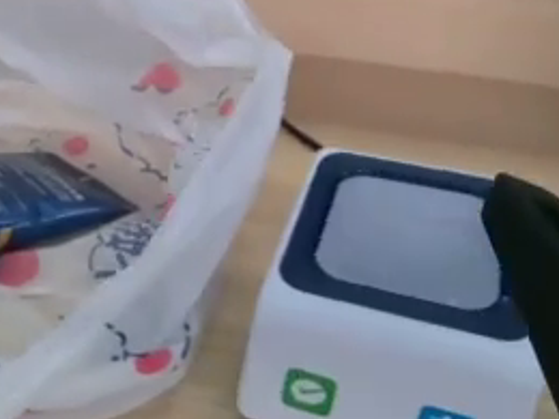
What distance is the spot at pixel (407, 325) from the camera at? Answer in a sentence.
From where the picture was taken, the spot at pixel (407, 325) is about 24.4 cm away.
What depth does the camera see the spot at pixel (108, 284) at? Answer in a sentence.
The distance from the camera to the spot at pixel (108, 284) is 23.6 cm.
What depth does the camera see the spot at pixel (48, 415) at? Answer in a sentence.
The image puts the spot at pixel (48, 415) at a depth of 23.0 cm.
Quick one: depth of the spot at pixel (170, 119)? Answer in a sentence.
From the viewpoint of this photo, the spot at pixel (170, 119) is 40.4 cm away.
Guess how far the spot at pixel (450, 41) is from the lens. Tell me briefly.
The depth of the spot at pixel (450, 41) is 60.9 cm.
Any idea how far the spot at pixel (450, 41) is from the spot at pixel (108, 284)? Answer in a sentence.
The distance from the spot at pixel (450, 41) to the spot at pixel (108, 284) is 45.1 cm.
